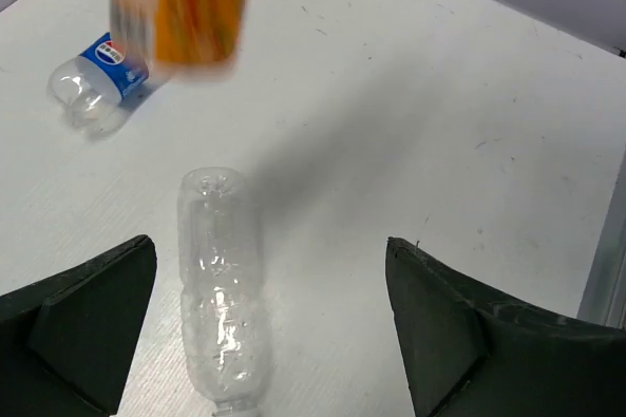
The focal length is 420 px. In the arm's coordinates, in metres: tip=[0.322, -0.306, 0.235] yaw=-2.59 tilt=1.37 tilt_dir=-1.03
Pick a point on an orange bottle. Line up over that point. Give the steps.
Orange bottle: at (191, 1)
Where the gripper would land: (261, 345)
Gap right in the picture ≈ -0.037 m
Gap up in the picture ≈ 0.107 m
Picture right, in the arm's axes = (cos(yaw), sin(yaw)) = (cos(-2.59), sin(-2.59)) = (-0.852, -0.524)
Picture up, in the arm's axes = (-sin(yaw), cos(yaw)) = (0.524, -0.852)
Move = gap right × picture right + gap up × picture up = -0.037 × (-0.852, -0.524) + 0.107 × (0.524, -0.852) = (0.088, -0.072) m
New position = tip + move = (0.322, -0.306) + (0.088, -0.072) = (0.410, -0.378) m
Distance to move = √(0.088² + (-0.072)²) = 0.114 m
Lined up before moving (within 0.02 m)? 0.114 ≥ 0.02, so no
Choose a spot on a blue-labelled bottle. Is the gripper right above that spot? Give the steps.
Blue-labelled bottle: at (96, 81)
Where the gripper would land: (261, 345)
Gap right in the picture ≈ -0.166 m
Gap up in the picture ≈ 0.232 m
Picture right, in the arm's axes = (cos(yaw), sin(yaw)) = (cos(-2.59), sin(-2.59)) = (-0.852, -0.524)
Picture up, in the arm's axes = (-sin(yaw), cos(yaw)) = (0.524, -0.852)
Move = gap right × picture right + gap up × picture up = -0.166 × (-0.852, -0.524) + 0.232 × (0.524, -0.852) = (0.263, -0.111) m
New position = tip + move = (0.322, -0.306) + (0.263, -0.111) = (0.585, -0.417) m
Distance to move = √(0.263² + (-0.111)²) = 0.285 m
Lined up (within 0.02 m)? 0.285 ≥ 0.02, so no
